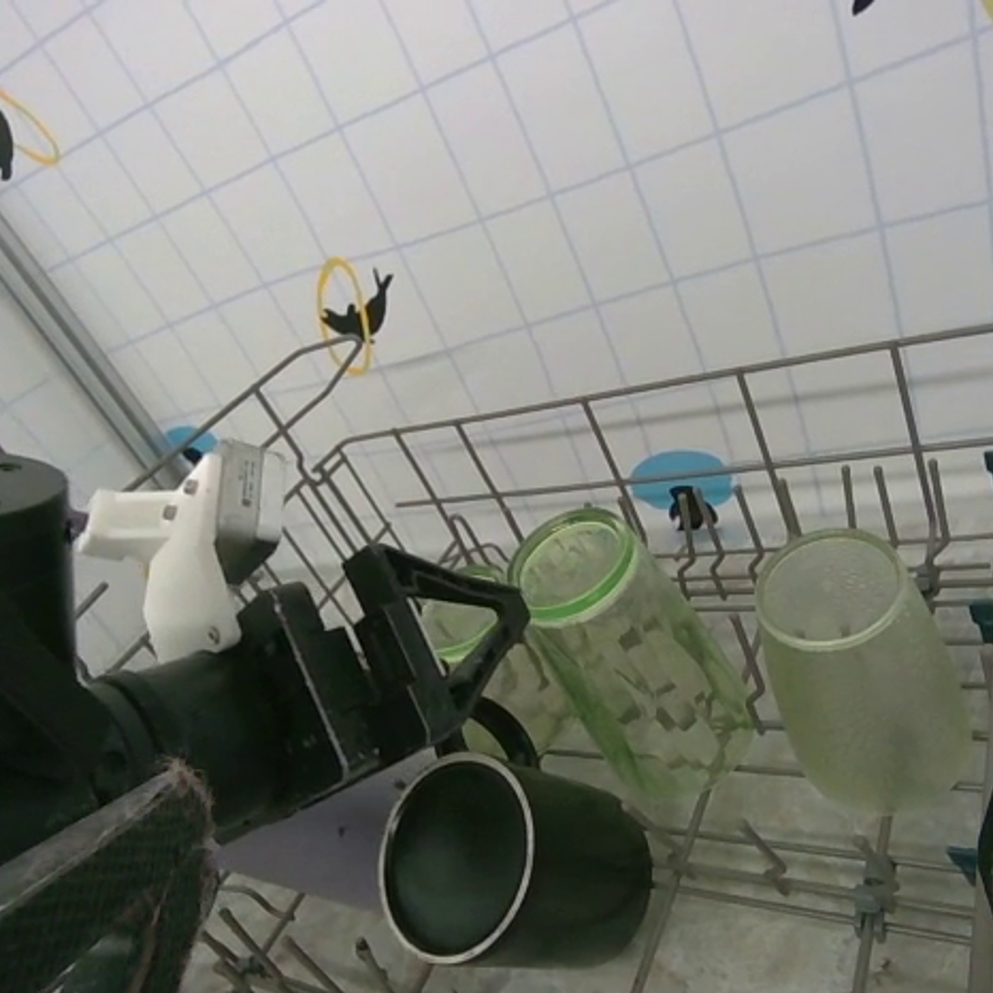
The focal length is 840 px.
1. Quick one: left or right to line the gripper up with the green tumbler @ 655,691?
right
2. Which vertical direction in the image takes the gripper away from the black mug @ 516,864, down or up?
up
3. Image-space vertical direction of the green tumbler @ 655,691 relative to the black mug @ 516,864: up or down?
up
